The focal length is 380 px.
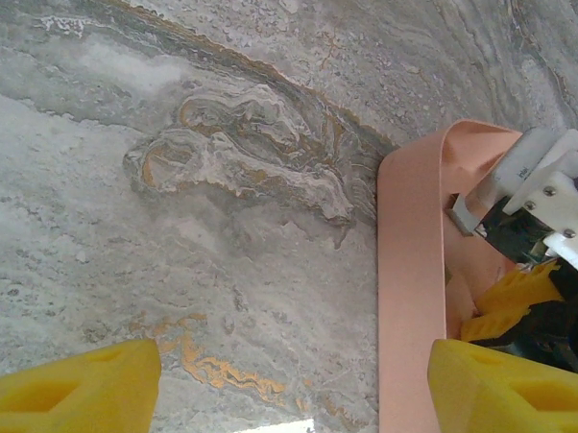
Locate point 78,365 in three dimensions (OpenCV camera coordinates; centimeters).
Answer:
(-4.3, 3.0, 7.5)

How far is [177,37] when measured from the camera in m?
0.146

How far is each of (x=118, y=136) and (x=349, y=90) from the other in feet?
0.373

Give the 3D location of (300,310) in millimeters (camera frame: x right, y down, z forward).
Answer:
(5, 42, 167)

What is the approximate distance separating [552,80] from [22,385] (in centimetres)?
38.5

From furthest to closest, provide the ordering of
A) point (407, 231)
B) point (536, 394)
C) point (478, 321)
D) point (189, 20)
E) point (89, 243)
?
point (478, 321) → point (407, 231) → point (189, 20) → point (89, 243) → point (536, 394)

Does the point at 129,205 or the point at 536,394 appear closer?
the point at 536,394

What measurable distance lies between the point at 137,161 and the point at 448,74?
196 mm

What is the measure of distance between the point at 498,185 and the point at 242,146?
9.9 cm

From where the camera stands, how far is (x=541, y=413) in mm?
58

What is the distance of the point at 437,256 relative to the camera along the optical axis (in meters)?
0.158

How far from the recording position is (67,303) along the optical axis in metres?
0.121

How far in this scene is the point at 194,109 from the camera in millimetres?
148

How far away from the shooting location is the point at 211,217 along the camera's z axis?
0.149 m

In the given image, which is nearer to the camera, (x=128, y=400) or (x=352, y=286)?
(x=128, y=400)

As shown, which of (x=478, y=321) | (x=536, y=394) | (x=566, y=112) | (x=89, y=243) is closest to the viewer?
(x=536, y=394)

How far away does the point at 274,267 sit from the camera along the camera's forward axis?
162 mm

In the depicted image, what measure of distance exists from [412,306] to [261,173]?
0.295ft

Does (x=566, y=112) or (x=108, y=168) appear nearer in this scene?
(x=108, y=168)

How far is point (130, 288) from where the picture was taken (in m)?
0.132

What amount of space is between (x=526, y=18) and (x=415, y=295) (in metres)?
0.259

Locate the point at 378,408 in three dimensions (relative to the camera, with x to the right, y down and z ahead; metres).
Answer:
(0.045, 0.097, 0.189)

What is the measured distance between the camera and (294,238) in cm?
16.8
